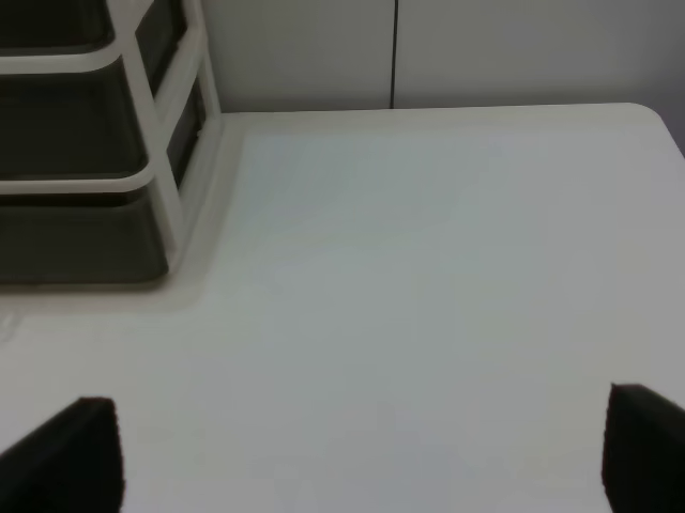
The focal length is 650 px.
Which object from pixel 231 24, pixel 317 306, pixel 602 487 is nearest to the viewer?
pixel 602 487

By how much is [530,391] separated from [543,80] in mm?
358

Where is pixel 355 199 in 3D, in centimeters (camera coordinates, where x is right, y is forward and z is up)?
(0.9, 55.4, 5.0)

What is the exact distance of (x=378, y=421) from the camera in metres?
0.407

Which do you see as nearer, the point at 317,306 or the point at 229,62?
the point at 317,306

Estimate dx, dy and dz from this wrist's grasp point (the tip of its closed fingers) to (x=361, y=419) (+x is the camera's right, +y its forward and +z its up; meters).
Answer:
(0.008, 0.288, -0.072)

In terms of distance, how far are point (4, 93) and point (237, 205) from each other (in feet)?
0.670

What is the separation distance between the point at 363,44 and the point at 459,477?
41.3 cm

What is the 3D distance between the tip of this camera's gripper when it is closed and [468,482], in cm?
28.3

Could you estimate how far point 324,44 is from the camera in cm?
62.2

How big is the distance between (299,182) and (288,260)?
9.4 cm

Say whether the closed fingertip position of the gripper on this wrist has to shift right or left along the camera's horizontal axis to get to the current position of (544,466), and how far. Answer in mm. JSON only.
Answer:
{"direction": "right", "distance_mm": 113}

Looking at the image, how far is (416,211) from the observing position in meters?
0.542

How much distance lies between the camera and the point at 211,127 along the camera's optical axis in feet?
1.986

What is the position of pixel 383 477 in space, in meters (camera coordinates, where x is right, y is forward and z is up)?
(0.022, 0.381, -0.128)

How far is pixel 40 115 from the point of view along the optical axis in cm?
39.4

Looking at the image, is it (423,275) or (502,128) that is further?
(502,128)

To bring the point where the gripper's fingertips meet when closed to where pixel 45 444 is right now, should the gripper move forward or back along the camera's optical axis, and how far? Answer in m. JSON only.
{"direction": "back", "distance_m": 0.023}

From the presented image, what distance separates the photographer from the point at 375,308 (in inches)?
18.56

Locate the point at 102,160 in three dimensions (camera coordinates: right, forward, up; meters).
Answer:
(-0.154, 0.418, 0.062)

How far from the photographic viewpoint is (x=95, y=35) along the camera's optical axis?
36.7cm

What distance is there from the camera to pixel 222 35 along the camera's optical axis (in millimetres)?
615

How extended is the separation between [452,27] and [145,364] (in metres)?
0.408

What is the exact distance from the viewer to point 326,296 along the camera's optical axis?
0.479m

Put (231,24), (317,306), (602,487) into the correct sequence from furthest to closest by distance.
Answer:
(231,24) > (317,306) > (602,487)

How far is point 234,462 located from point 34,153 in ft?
0.751

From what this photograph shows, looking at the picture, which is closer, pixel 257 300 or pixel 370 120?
pixel 257 300
